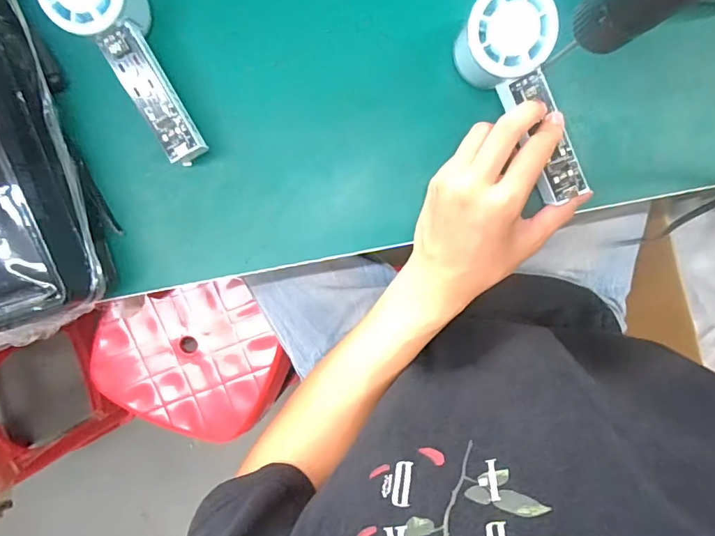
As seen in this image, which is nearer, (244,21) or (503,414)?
(503,414)

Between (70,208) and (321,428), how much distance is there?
0.25 metres

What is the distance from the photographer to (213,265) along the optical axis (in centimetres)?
39.2

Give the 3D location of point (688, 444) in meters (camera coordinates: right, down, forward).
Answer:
(0.176, 0.094, 0.256)

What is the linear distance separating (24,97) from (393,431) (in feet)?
1.14

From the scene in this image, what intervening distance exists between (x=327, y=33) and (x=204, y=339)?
48.5 cm

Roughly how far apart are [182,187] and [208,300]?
34.6 cm

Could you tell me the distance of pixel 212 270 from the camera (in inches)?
15.41

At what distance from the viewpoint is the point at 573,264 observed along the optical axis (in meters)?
0.57

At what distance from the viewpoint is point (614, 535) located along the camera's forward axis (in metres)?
0.19

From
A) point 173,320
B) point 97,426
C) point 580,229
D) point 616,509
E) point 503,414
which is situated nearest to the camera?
point 616,509

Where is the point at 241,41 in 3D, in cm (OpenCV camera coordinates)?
(-9.1, -17.7, 38.3)

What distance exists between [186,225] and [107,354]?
40.8cm

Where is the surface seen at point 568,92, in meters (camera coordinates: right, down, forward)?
(0.162, -0.135, 0.378)

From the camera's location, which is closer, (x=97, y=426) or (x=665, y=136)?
(x=665, y=136)

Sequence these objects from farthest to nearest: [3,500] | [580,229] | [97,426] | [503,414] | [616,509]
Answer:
1. [97,426]
2. [3,500]
3. [580,229]
4. [503,414]
5. [616,509]

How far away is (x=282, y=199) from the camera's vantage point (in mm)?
391

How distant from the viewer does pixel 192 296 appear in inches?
27.89

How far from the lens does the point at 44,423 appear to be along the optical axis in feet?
3.86

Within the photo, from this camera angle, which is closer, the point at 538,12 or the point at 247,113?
the point at 538,12

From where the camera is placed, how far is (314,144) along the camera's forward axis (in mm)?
391

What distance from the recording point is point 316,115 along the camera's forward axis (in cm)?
39.1
